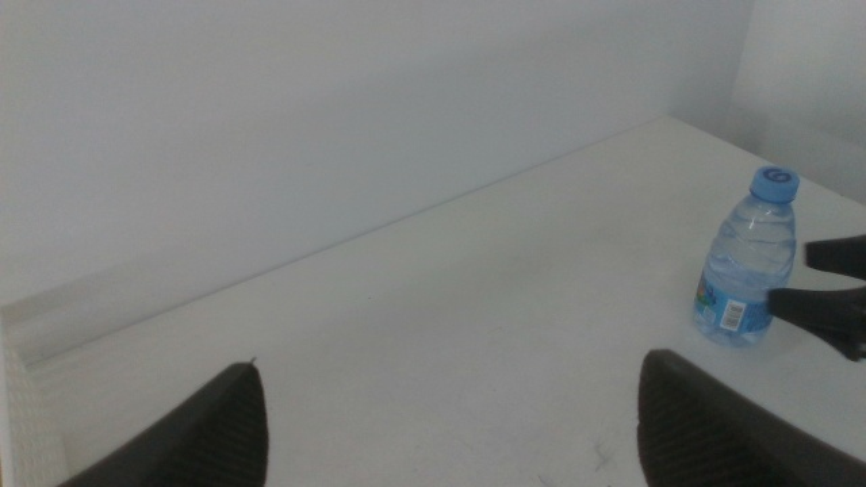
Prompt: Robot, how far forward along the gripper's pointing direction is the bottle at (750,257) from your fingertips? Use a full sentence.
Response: The approach-axis offset between the TCP and the bottle at (750,257) is 33.3 cm.

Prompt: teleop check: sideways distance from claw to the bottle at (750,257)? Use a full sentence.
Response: The lateral move that lines the hand up with the bottle at (750,257) is 24.1 cm right.

